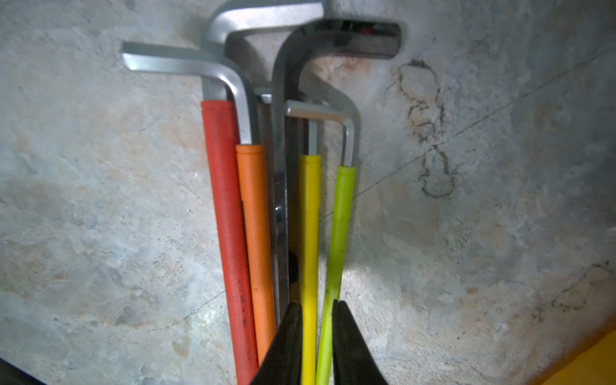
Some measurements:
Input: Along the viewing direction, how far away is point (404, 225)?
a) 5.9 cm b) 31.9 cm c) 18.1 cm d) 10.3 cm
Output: d
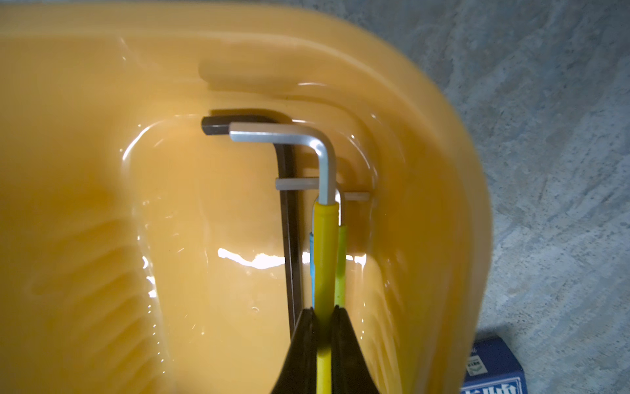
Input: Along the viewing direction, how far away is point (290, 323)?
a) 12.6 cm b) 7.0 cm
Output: a
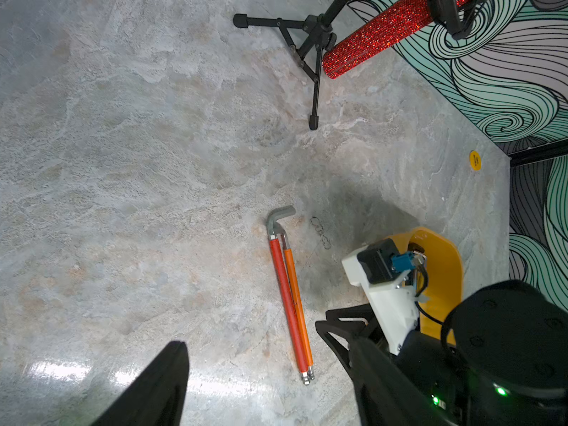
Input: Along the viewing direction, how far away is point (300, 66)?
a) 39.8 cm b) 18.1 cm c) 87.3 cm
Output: a
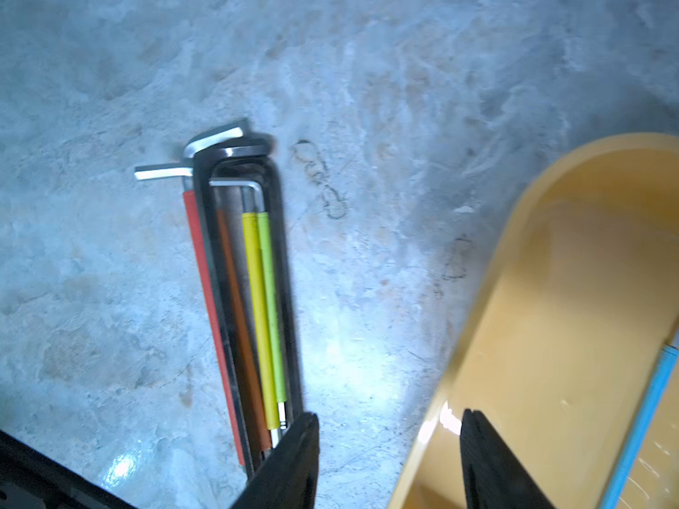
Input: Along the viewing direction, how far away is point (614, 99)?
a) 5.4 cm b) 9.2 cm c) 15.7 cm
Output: c
